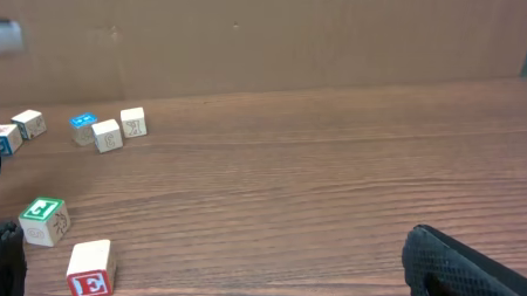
<question>Which way must the pale cube located at column 107, row 135 move, left or right in the image, to line up with the gripper?</question>
<answer>Right</answer>
<question>For horizontal centring in the photo, must the white-sided cube located at column 45, row 217 travel left or right?</question>
<answer>Right</answer>
<question>In this photo, which way must the pale cube located at column 107, row 135 travel vertically to reach the white-sided cube located at column 45, row 217: up or down?</question>
<answer>Down</answer>
